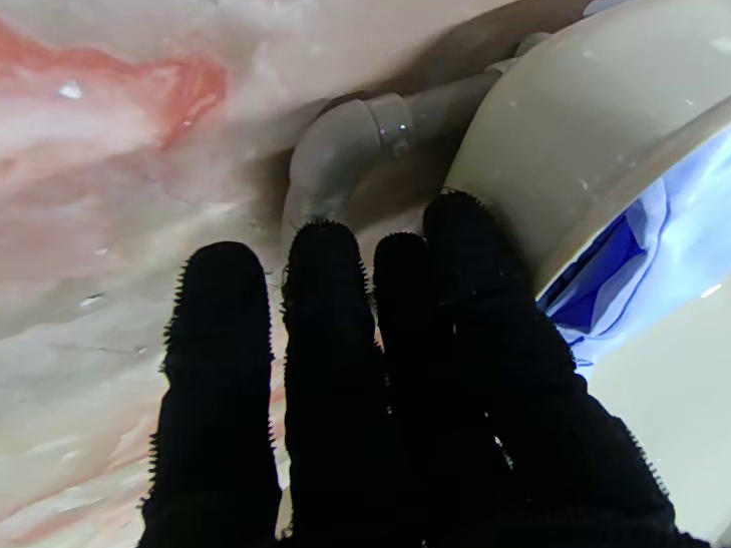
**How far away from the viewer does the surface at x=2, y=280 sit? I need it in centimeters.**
The depth is 13.7 cm.

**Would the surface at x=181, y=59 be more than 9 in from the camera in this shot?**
No

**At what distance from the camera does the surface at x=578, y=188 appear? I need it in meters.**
The surface at x=578, y=188 sits about 0.110 m away.

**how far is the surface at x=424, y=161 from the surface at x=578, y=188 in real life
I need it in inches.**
Around 2.1 in, point to point.

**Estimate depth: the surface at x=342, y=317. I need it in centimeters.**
Somewhere near 10.7 cm.

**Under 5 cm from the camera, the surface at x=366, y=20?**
No

